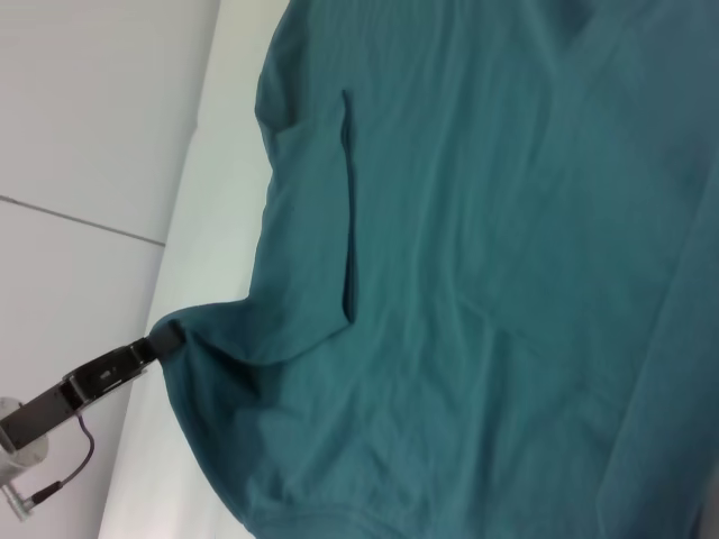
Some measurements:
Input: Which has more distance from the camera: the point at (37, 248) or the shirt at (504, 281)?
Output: The point at (37, 248).
